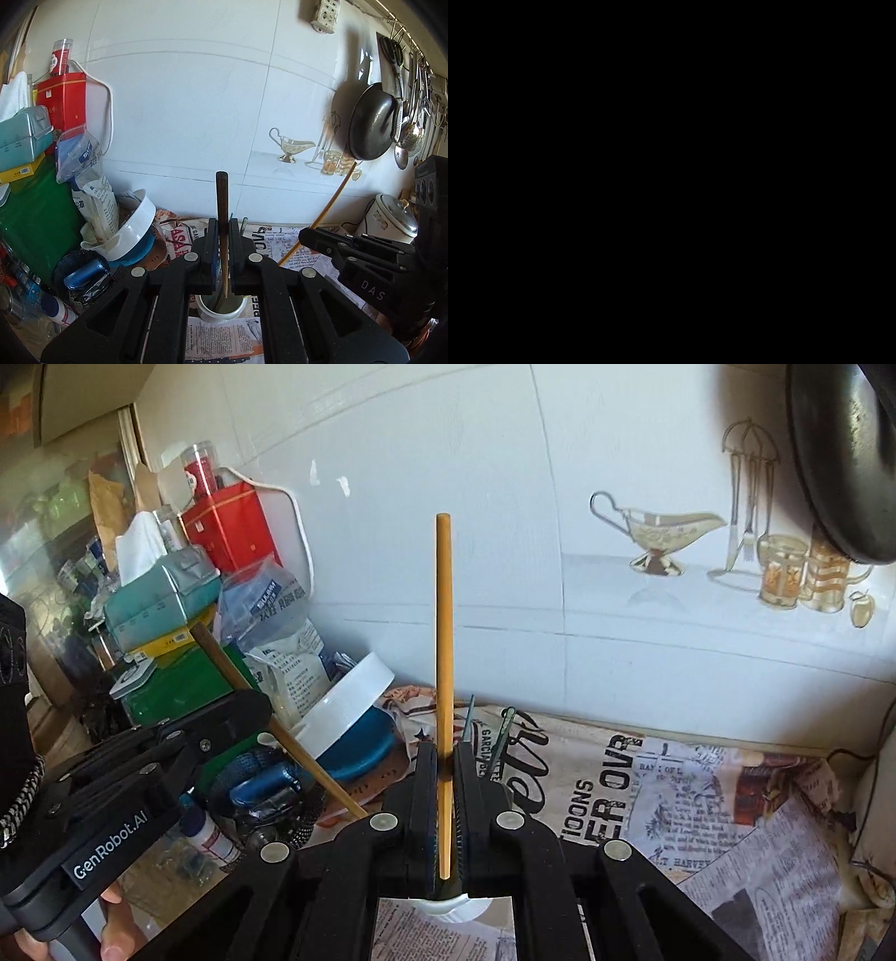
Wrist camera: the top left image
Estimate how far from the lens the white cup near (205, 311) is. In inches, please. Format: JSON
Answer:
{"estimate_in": 9.0}
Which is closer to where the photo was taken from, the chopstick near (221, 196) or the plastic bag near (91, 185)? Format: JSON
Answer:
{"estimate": "chopstick"}
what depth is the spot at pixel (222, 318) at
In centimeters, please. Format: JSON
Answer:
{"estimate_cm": 22.2}
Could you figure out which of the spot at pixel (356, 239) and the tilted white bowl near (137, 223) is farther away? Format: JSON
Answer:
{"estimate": "tilted white bowl near (137, 223)"}
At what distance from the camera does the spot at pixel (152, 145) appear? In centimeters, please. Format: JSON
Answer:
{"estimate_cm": 37.3}
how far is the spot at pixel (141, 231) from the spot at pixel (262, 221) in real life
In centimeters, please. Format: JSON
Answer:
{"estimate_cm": 35.6}
